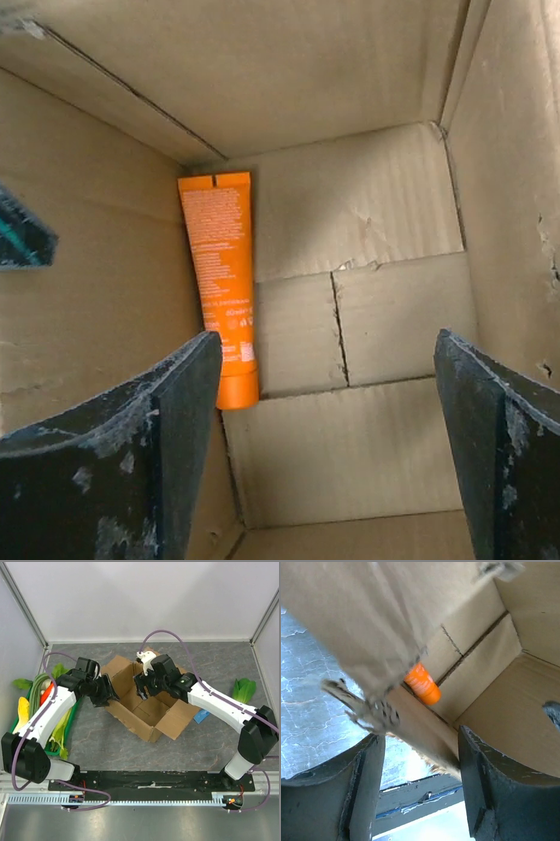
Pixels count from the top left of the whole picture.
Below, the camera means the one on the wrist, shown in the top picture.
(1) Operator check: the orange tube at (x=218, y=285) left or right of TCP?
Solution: left
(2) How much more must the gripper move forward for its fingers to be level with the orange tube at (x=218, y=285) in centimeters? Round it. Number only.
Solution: 11
